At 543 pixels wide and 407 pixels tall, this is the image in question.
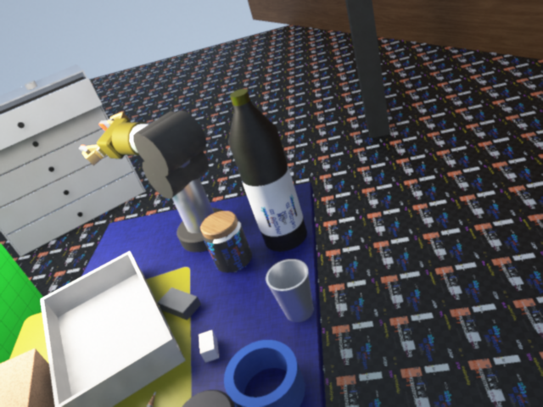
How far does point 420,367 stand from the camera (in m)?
1.292

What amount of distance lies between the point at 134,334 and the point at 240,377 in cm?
25.2

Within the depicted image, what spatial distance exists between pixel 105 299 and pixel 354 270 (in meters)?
0.987

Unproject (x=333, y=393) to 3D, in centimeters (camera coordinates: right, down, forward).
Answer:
(17.7, 53.7, 130.0)

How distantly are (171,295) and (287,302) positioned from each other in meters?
0.246

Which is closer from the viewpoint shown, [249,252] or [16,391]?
[16,391]

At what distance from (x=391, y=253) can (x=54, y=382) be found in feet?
4.123

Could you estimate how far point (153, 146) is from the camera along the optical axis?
2.600 feet

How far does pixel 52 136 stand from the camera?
7.309 feet

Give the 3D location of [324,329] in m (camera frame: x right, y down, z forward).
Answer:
(0.172, 0.408, 1.488)

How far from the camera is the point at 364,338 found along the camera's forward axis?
1.418 m

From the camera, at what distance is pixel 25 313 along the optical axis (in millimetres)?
1256

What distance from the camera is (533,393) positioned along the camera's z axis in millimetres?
1156

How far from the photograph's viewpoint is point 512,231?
5.279 feet

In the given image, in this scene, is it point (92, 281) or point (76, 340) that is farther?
point (92, 281)

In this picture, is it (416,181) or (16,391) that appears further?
(416,181)

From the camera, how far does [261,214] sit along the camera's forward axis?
2.761 feet
